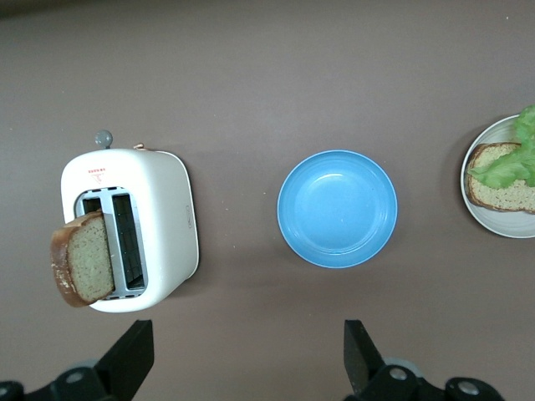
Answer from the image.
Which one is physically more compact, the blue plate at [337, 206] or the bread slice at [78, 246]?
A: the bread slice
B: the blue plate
A: the bread slice
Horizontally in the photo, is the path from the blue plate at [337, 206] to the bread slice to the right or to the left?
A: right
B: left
B: left
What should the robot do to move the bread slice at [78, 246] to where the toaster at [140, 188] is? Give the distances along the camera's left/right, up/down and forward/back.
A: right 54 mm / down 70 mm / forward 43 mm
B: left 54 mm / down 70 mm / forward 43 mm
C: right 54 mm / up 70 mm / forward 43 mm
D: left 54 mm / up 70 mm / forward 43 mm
C: right 54 mm / up 70 mm / forward 43 mm
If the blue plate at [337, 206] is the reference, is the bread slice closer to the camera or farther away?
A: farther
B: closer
B: closer
